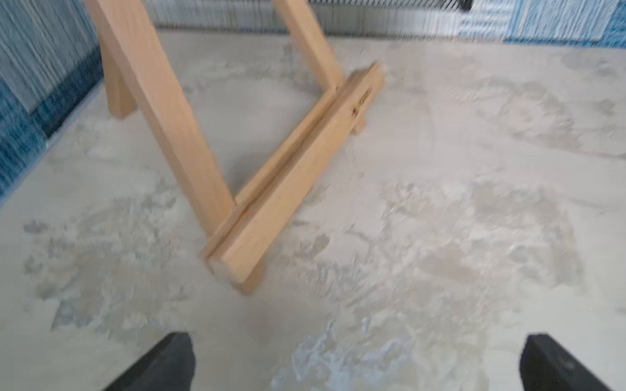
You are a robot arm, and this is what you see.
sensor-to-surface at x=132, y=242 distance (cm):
26
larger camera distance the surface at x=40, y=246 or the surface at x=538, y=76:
surface at x=538, y=76
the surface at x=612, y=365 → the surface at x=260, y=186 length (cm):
22
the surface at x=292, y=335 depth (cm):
21
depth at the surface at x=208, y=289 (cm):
24
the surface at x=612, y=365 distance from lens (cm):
19
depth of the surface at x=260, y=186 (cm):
22
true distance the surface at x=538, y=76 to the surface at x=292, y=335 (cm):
35
